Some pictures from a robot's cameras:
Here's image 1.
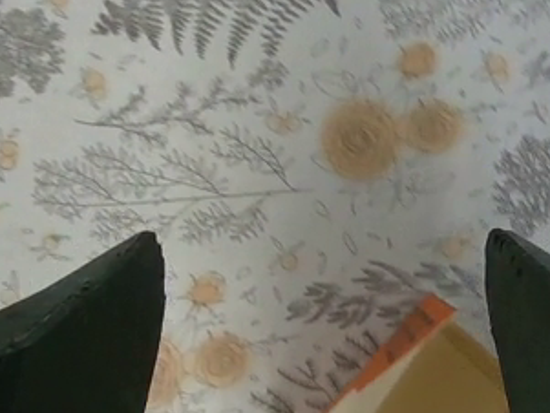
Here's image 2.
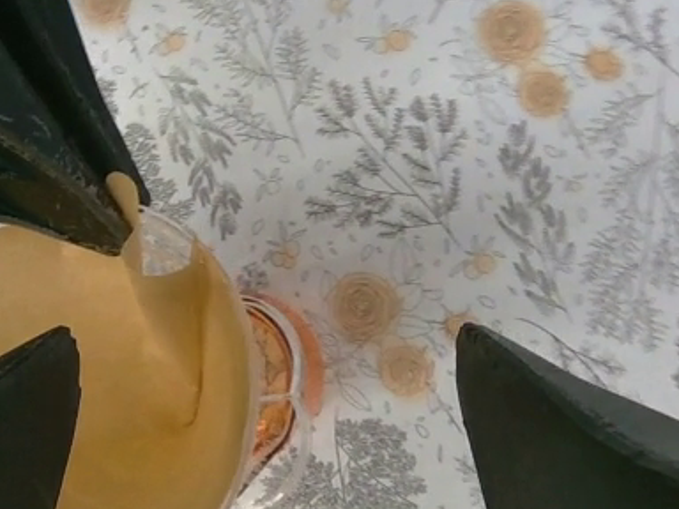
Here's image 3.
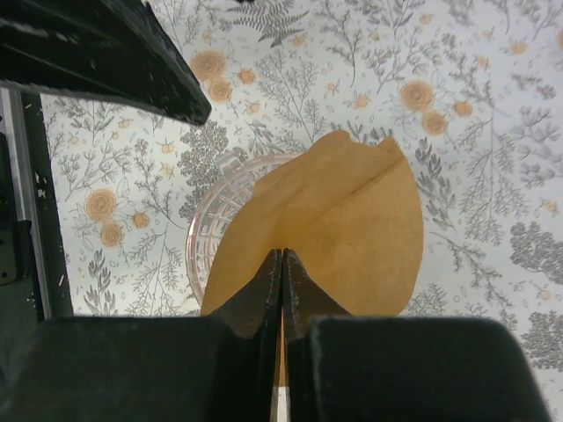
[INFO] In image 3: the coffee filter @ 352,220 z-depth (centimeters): 15.3
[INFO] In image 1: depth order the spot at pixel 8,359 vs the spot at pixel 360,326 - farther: spot at pixel 360,326
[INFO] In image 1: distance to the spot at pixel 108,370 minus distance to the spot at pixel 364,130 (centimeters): -28.3
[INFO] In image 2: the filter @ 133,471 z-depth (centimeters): 16.1
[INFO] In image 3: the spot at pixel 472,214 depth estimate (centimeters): 38.1
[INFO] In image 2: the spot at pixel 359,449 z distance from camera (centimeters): 37.7
